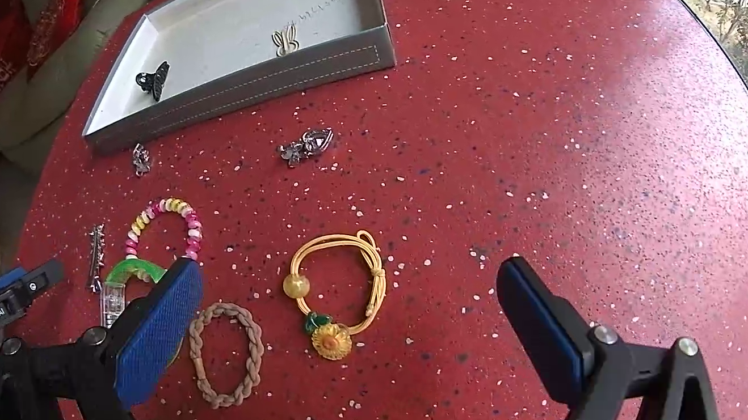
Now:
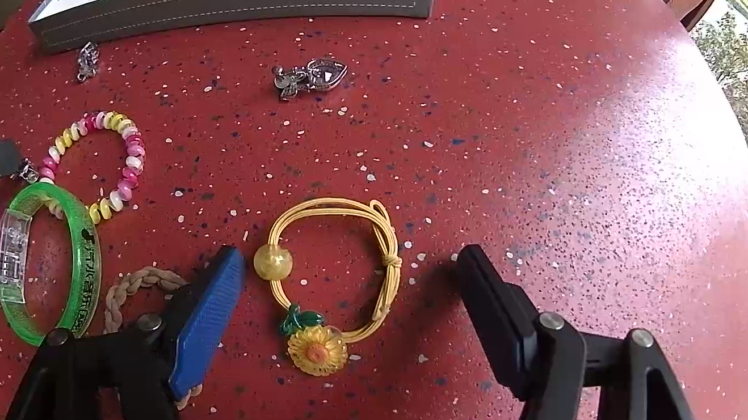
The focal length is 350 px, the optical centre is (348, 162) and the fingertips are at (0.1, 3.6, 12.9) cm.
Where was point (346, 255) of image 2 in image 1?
[347, 273]
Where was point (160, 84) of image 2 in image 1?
[202, 170]
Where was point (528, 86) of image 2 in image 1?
[486, 104]
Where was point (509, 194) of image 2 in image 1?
[470, 205]
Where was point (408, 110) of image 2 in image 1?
[383, 154]
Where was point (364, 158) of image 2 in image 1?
[353, 200]
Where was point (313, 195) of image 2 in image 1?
[320, 234]
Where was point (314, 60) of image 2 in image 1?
[308, 130]
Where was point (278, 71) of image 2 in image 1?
[281, 148]
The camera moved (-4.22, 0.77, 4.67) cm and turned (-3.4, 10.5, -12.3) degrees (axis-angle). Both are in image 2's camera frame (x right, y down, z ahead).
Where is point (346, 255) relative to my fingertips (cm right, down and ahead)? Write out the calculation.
In image 1: (347, 273)
Lens distortion: small
Corrected for the turn = (347, 273) rotated by (3.4, -10.5, 12.3) degrees = (261, 243)
Shift in x = 261 − 346 = -85 px
Pixels from centre = 261 − 348 = -87 px
Depth = (focal length × move right − pixels from centre × move ahead) ÷ shift = (350 × (-4.22) − (-87) × 4.67) ÷ (-85) = (-1477 − (-406.29)) ÷ (-85) = -1070.71 ÷ (-85) = 12.6 cm
Right of the camera = (x − centre x) × depth ÷ focal length = (346 − 348) × 12.6 ÷ 350 = -0.1 cm
Down from the camera = (y − centre y) × depth ÷ focal length = (255 − 162) × 12.6 ÷ 350 = 3.3 cm
Offset = (right, down, depth) − fingertips = (-0.1, 3.3, 12.6) − (0.1, 3.6, 12.9) = (-0.2, -0.3, -0.3) cm
Between the fingers? yes
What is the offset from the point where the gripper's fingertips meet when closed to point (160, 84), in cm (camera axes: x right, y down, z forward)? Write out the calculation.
In image 1: (202, 170)
Lens distortion: too large to triangulate
Estimated depth ≈ 16.9 cm
Right of the camera ≈ -10.3 cm
Down from the camera ≈ -4.3 cm
Offset = (right, down, depth) − fingertips = (-10.3, -4.3, 16.9) − (0.1, 3.6, 12.9) = (-10.4, -7.9, 4.0) cm
Between the fingers? no
